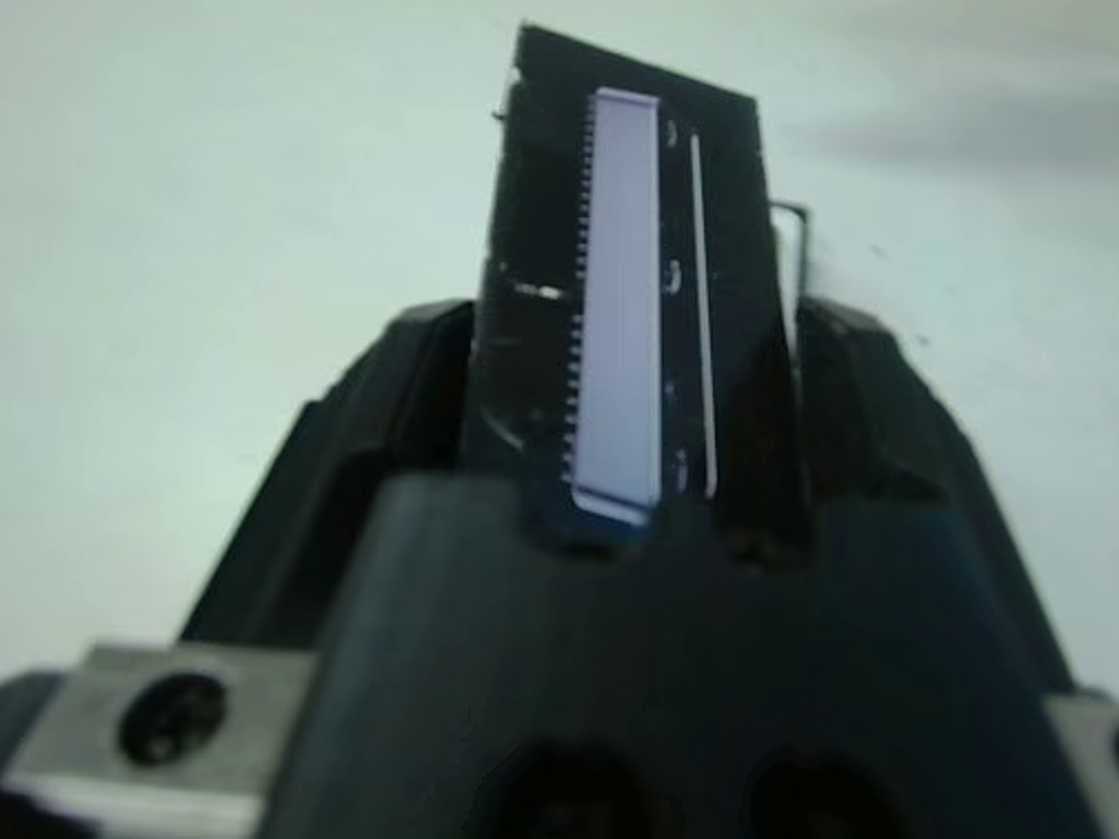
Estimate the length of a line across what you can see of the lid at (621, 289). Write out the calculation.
Physical size ≈ 5.0 cm
Endpoints: (480, 289), (778, 289)
Size in pixels = 778 - 480 = 298 px
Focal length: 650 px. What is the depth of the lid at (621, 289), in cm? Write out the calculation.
Distance from the camera = focal length * physical size / size in pixels = 650 * 5.0 / 298 = 10.9 cm
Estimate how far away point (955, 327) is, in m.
0.24
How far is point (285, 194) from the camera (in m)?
0.27
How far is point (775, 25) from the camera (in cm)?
35.5
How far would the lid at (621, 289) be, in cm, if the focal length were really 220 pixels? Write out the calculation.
Distance from the camera = focal length * physical size / size in pixels = 220 * 5.0 / 298 = 3.7 cm
